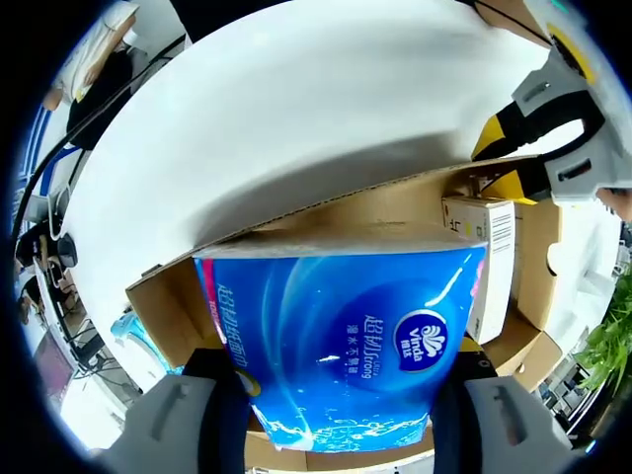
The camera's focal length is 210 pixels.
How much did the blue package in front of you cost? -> Can't tell from the photo
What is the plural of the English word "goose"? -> Geese
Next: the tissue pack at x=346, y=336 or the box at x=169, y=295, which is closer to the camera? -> The tissue pack is in front.
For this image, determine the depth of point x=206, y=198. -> About 15.6cm.
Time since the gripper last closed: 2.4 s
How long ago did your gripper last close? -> My gripper last closed 2.4 seconds ago.
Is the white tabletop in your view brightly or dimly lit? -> Brightly lit
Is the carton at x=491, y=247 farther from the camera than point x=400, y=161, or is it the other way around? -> That's point x=400, y=161.
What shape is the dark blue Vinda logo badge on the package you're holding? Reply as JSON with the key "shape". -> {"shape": "round"}
